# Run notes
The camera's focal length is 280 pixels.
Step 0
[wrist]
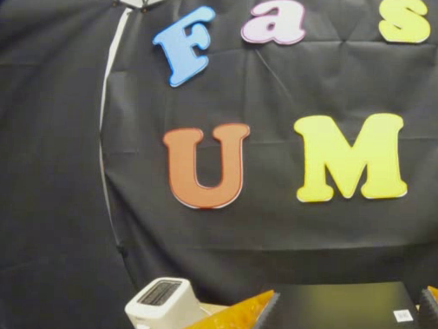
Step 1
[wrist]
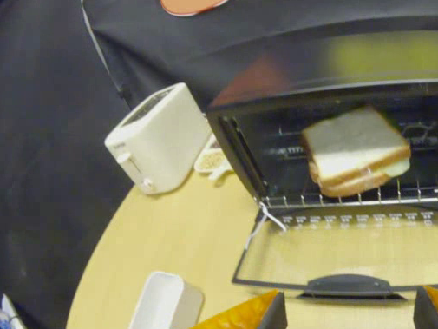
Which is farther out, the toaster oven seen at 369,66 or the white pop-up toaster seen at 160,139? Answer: The white pop-up toaster
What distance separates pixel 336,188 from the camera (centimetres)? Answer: ~26.9 cm
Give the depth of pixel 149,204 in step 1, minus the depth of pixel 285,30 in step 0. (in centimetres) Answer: -35.4 cm
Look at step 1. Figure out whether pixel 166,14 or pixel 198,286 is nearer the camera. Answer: Pixel 198,286
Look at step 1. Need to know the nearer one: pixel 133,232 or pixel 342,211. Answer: Pixel 342,211
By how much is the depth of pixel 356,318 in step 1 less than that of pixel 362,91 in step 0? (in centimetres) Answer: 60.6 cm
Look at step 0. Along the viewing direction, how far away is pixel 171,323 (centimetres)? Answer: ~55.9 cm
